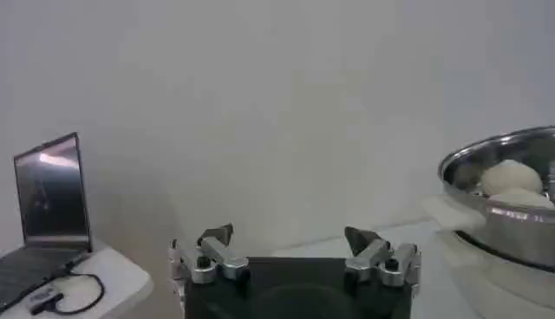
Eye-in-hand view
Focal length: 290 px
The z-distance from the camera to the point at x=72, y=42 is 685 mm.
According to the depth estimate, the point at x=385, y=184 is 697 mm from the camera.
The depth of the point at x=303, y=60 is 637 mm.
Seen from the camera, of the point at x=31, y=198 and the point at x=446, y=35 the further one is the point at x=31, y=198.
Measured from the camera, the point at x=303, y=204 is 741 mm away.
